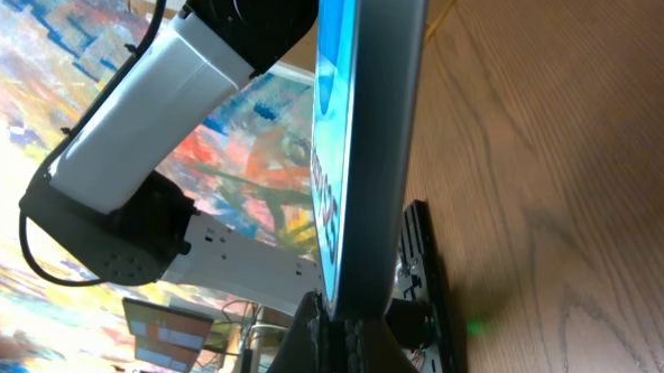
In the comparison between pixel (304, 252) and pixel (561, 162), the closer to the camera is pixel (561, 162).
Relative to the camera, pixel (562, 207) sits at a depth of 37.2 centimetres.
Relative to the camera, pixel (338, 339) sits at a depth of 7.2 centimetres.
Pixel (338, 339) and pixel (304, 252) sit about 139.0 centimetres from each other.
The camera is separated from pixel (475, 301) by 45.2 centimetres.
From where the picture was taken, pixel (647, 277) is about 28.8 centimetres away.
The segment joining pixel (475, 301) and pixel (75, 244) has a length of 42.6 centimetres.
